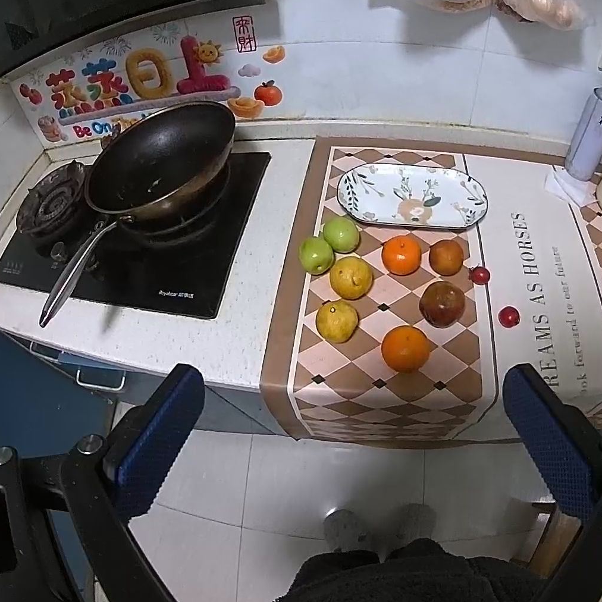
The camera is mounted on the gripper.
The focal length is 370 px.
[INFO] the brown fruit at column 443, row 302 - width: 0.064m
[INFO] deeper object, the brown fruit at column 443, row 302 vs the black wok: the black wok
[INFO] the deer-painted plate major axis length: 0.279m
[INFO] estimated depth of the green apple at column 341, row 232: 0.578m
